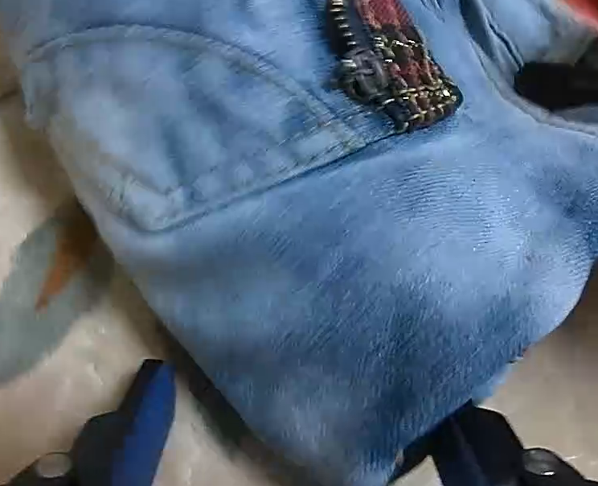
I want to know how far the spot at pixel x=59, y=395 is from the camera. I need it in millimetres. -> 120 millimeters.
Distance from the spot at pixel x=121, y=69 to the spot at pixel x=270, y=389? I need it in millimetres. -> 80 millimeters.
How far from the camera would you say the spot at pixel x=121, y=69 is? I need it in millimetres. -> 106 millimeters.
distance from the spot at pixel x=337, y=299 to the spot at pixel x=466, y=321? I need it in millimetres. -> 24 millimeters.
